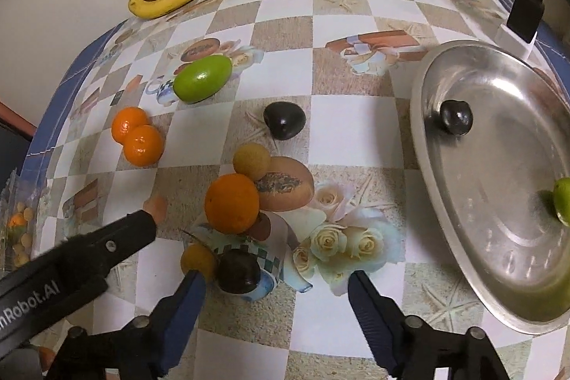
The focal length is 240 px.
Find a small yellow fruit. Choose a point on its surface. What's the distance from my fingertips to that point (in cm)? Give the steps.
Where the fingertips would meet: pixel (276, 277), depth ≈ 12.9 cm
Small yellow fruit: pixel (252, 160), depth ≈ 14.6 cm
Ahead = object depth - fingertip depth = 14.6 - 12.9 = 1.7 cm
Right of the fingertips ≈ -1.5 cm
Down from the fingertips ≈ -6.8 cm
Straight-line distance = sqrt(ahead^2 + right^2 + down^2) = sqrt(1.7^2 + (-1.5)^2 + (-6.8)^2) = 7.2 cm
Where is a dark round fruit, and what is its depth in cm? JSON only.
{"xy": [285, 119], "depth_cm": 14.8}
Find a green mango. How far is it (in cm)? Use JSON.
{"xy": [206, 74], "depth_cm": 17.1}
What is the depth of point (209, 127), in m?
0.187
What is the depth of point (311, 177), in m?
0.155
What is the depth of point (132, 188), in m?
0.196
